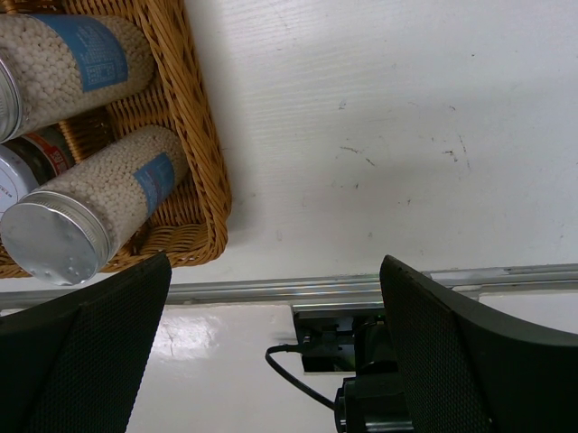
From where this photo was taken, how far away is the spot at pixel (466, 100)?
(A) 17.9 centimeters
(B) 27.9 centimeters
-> B
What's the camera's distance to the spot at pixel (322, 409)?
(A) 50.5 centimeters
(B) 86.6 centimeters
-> A
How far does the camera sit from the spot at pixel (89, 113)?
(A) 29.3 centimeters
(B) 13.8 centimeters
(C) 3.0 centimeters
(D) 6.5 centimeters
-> A
